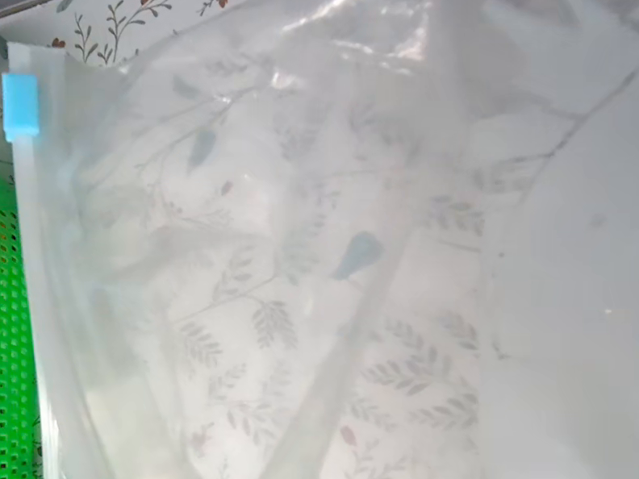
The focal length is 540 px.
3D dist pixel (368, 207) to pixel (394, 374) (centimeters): 8.2
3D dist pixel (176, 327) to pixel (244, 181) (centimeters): 8.9
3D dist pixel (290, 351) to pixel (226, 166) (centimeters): 11.0
